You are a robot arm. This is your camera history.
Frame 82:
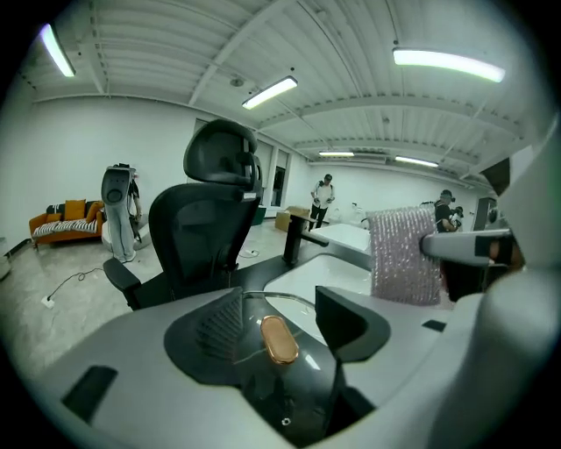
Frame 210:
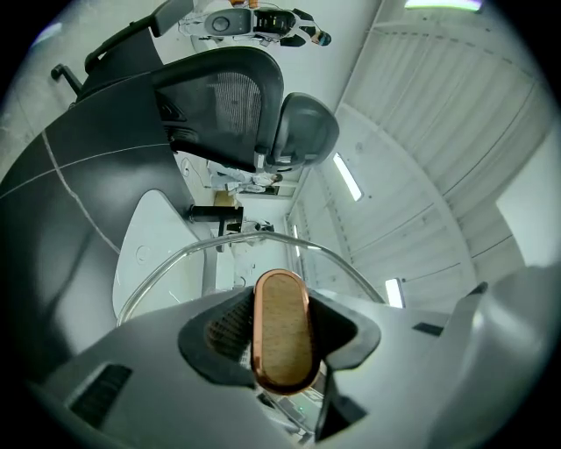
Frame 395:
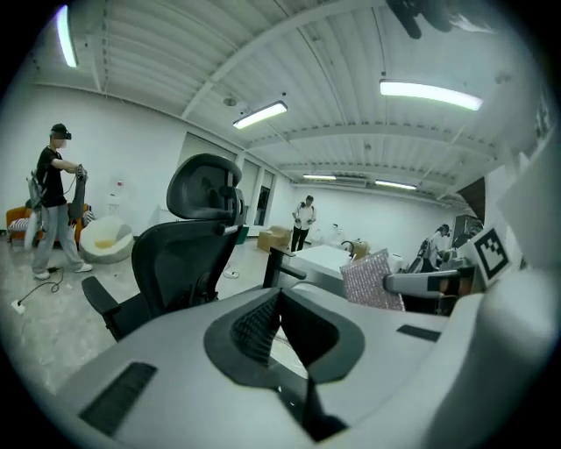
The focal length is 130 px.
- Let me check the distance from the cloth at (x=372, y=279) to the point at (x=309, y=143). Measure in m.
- 3.429 m
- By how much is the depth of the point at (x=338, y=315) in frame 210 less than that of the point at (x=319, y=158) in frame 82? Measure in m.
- 4.819 m
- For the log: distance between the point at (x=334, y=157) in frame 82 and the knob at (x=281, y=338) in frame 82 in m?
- 5.427 m
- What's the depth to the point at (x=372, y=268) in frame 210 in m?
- 1.913 m
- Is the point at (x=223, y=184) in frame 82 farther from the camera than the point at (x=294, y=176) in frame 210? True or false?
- False
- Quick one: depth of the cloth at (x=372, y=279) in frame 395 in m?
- 0.163 m
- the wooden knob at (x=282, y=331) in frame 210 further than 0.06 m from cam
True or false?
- True
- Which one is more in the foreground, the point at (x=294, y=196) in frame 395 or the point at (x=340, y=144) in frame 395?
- The point at (x=340, y=144) in frame 395
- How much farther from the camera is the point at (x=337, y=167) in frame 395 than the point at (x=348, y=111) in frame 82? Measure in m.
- 1.606 m
